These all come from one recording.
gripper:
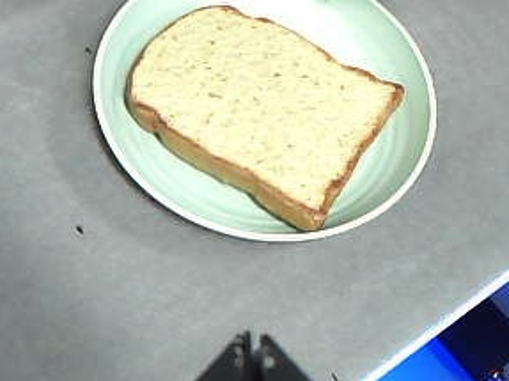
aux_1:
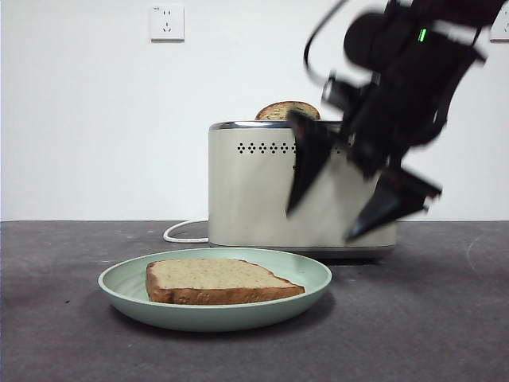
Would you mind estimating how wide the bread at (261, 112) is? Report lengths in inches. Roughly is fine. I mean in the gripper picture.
5 inches

